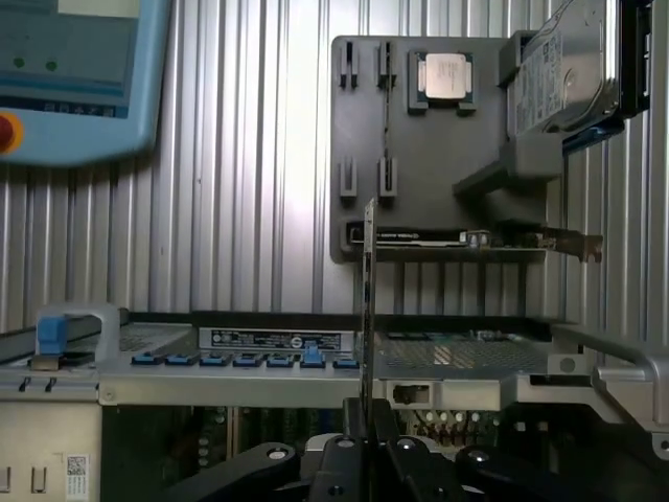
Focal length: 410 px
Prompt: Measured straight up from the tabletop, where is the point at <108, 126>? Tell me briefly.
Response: Relative to the tabletop, the height of the point at <108, 126> is 3.8 cm.

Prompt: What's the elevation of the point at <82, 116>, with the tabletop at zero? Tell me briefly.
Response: The point at <82, 116> is 3.9 cm above the tabletop.

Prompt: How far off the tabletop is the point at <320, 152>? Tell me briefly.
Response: Relative to the tabletop, the height of the point at <320, 152> is 0.0 cm.

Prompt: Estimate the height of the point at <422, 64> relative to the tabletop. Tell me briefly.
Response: The point at <422, 64> is 2.1 cm above the tabletop.

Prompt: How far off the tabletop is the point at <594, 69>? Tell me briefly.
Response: The point at <594, 69> is 14.3 cm above the tabletop.

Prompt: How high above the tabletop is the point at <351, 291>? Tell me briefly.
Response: The point at <351, 291> is 0.0 cm above the tabletop.

